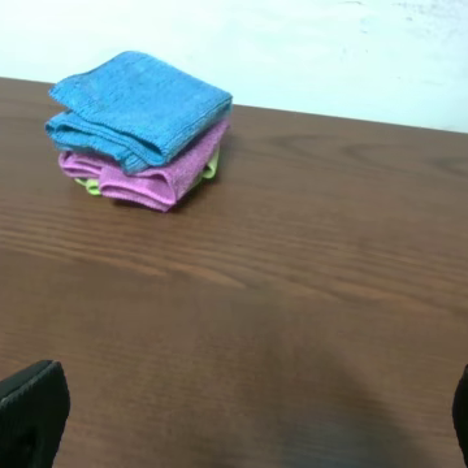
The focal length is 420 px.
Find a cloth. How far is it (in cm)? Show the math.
Location: (141, 105)
Opposite edges: (57, 84), (196, 136)
Size in the image = √((196 - 57)² + (136 - 84)²) = 148 px
True size ≈ 13.0 cm
Distance from the camera = focal length · true size / size in the image = 420 · 13.0 / 148 = 36.9 cm
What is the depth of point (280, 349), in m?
0.29
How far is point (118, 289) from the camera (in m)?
0.32
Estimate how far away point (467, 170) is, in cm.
50.2
